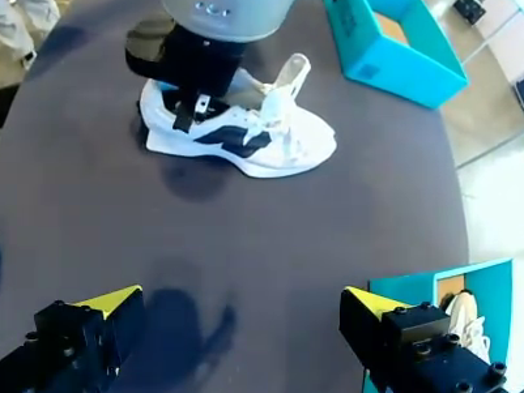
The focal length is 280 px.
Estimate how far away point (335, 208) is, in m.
0.426
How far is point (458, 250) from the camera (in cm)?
47.5
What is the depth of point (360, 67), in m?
0.485
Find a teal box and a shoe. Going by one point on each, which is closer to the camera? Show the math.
Teal box: at (422, 72), depth ≈ 46.1 cm
Shoe: at (254, 128), depth ≈ 34.1 cm
Comparison: 34.1 < 46.1
Closer: shoe
